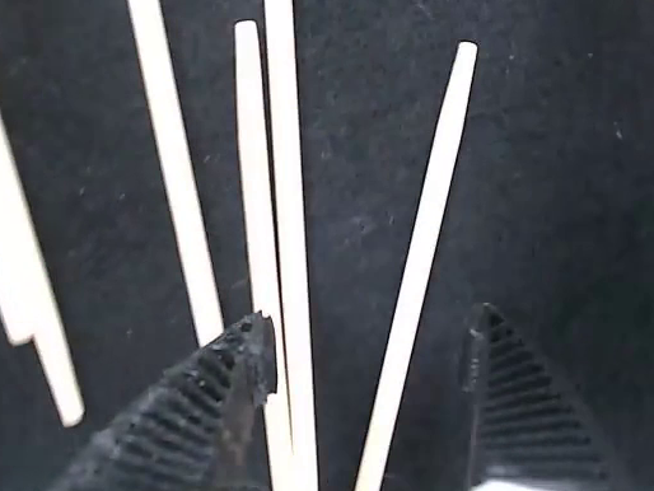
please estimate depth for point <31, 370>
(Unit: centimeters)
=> Around 13.8 centimeters.
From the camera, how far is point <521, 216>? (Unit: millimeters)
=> 141 millimeters, roughly.
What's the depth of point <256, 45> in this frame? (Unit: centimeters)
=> Somewhere near 12.9 centimeters.
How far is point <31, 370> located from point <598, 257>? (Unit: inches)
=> About 5.6 inches, straight-line.
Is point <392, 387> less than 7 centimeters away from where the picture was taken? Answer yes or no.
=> No.
